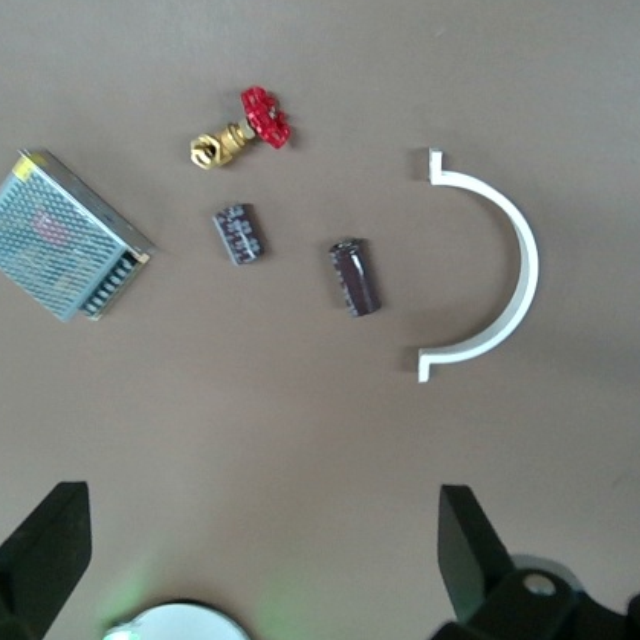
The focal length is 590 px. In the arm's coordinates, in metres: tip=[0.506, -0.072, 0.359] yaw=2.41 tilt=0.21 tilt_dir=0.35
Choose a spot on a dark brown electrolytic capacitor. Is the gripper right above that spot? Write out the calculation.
Dark brown electrolytic capacitor: at (345, 254)
Spot straight below the gripper: (330, 251)
Error right in the image ≈ 0.014 m
Error up in the image ≈ -0.001 m
Image right, in the arm's axes = (cos(yaw), sin(yaw)) = (cos(2.41), sin(2.41)) = (-0.744, 0.668)
Image up, in the arm's axes = (-sin(yaw), cos(yaw)) = (-0.668, -0.744)
Move = error right × image right + error up × image up = 0.014 × (-0.744, 0.668) + (-0.001) × (-0.668, -0.744) = (-0.010, 0.010) m
Goal = tip + move = (0.506, -0.072) + (-0.010, 0.010) = (0.496, -0.062) m
Length of the move = √((-0.010)² + 0.010²) = 0.014 m
Lined up (within 0.02 m)? 0.014 < 0.02, so yes
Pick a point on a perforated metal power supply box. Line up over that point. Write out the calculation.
Perforated metal power supply box: at (46, 231)
Spot straight below the gripper: (330, 251)
Error right in the image ≈ -0.242 m
Error up in the image ≈ 0.022 m
Image right, in the arm's axes = (cos(yaw), sin(yaw)) = (cos(2.41), sin(2.41)) = (-0.744, 0.668)
Image up, in the arm's axes = (-sin(yaw), cos(yaw)) = (-0.668, -0.744)
Move = error right × image right + error up × image up = -0.242 × (-0.744, 0.668) + 0.022 × (-0.668, -0.744) = (0.165, -0.178) m
Goal = tip + move = (0.506, -0.072) + (0.165, -0.178) = (0.671, -0.250) m
Length of the move = √(0.165² + (-0.178)²) = 0.243 m
Lined up to begin with (within 0.02 m)? 0.243 ≥ 0.02, so no
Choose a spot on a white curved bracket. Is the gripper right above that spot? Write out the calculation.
White curved bracket: at (477, 345)
Spot straight below the gripper: (330, 251)
Error right in the image ≈ 0.126 m
Error up in the image ≈ -0.082 m
Image right, in the arm's axes = (cos(yaw), sin(yaw)) = (cos(2.41), sin(2.41)) = (-0.744, 0.668)
Image up, in the arm's axes = (-sin(yaw), cos(yaw)) = (-0.668, -0.744)
Move = error right × image right + error up × image up = 0.126 × (-0.744, 0.668) + (-0.082) × (-0.668, -0.744) = (-0.039, 0.145) m
Goal = tip + move = (0.506, -0.072) + (-0.039, 0.145) = (0.467, 0.073) m
Length of the move = √((-0.039)² + 0.145²) = 0.150 m
Lined up (within 0.02 m)? 0.150 ≥ 0.02, so no
